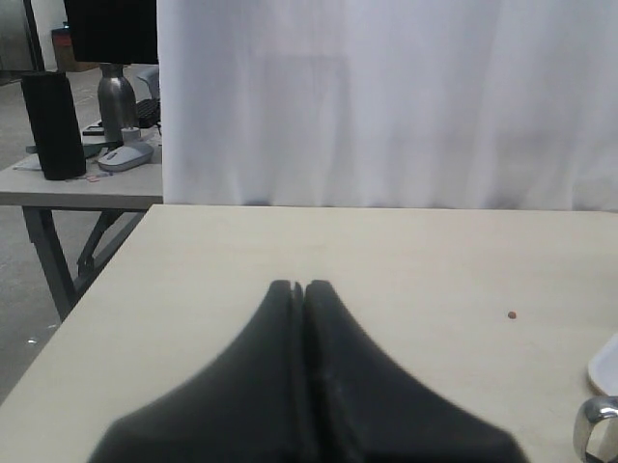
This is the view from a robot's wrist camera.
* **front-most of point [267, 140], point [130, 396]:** point [130, 396]
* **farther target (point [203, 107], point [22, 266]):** point [22, 266]
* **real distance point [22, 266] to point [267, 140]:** 68.4 inches
